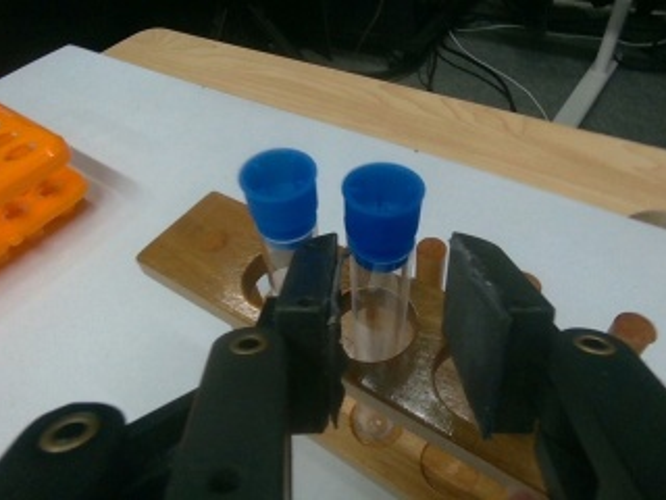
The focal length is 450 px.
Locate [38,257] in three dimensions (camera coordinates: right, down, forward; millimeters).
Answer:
(-173, 4, 271)

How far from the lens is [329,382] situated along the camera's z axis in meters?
0.077

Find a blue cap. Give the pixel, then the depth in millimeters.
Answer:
(383, 244), 91 millimeters

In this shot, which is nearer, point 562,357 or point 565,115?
point 562,357

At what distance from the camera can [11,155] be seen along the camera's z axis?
0.264 meters

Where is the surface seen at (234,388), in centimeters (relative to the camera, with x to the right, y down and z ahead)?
(-1.3, 1.9, 6.1)

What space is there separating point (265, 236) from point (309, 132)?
23.6cm

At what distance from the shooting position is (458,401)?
100 mm

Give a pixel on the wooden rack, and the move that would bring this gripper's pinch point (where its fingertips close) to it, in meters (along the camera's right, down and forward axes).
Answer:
[211,255], offset (-0.049, -0.005, 0.026)

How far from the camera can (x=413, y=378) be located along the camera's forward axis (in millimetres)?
105

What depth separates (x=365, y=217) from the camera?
3.41 inches

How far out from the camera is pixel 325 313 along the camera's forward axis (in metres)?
0.073

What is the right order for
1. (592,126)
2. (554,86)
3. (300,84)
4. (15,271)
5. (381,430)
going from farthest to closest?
(554,86), (592,126), (300,84), (15,271), (381,430)

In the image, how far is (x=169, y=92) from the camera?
15.05 inches

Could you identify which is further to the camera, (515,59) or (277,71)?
(515,59)

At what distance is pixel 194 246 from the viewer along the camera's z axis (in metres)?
0.141

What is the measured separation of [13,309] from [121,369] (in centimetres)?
8.3

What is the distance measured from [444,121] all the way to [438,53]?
147.3cm

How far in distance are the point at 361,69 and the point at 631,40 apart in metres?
0.935
